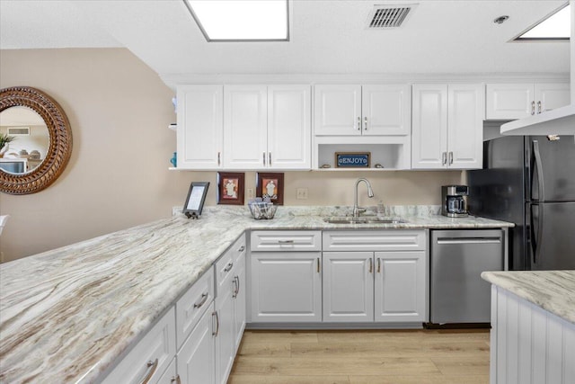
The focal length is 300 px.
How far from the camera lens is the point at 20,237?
3154 mm

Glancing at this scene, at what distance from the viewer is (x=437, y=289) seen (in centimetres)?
251

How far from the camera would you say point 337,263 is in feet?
8.26

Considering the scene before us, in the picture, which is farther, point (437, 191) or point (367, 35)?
point (437, 191)

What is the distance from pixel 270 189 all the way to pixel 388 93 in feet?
4.81

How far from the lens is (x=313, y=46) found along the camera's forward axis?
2240 millimetres

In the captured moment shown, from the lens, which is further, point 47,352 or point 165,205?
point 165,205

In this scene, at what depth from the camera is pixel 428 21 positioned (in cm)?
192

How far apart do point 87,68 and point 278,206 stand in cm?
247

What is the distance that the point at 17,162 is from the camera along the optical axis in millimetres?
3111

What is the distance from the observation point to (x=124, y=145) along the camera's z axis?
3133mm

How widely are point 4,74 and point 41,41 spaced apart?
2.03ft

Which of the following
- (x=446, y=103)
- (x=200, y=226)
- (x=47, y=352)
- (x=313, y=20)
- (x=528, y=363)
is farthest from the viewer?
(x=446, y=103)

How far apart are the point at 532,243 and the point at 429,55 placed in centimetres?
169

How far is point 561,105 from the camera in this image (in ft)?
8.96

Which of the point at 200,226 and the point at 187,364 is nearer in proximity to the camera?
the point at 187,364

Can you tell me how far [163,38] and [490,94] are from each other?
2.87 m

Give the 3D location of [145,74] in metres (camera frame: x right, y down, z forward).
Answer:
(-1.49, -1.24, 3.13)

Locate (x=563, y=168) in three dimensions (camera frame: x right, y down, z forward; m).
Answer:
(2.13, -0.18, 2.30)

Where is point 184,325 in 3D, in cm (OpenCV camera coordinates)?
(-37, 48, 108)

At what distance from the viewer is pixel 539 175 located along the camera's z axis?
230cm

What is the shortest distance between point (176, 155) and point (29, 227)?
6.00ft

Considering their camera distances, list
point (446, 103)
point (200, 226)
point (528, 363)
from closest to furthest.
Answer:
point (528, 363)
point (200, 226)
point (446, 103)
